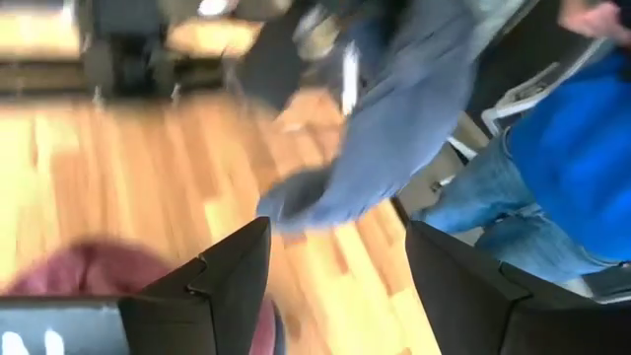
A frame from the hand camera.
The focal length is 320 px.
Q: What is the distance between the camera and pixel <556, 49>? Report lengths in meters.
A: It's about 1.779 meters away.
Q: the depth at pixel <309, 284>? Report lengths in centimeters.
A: About 44.6 centimeters from the camera.
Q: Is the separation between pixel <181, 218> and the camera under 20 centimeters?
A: no
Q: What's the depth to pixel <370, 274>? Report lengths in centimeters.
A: It's roughly 49.0 centimeters from the lens.
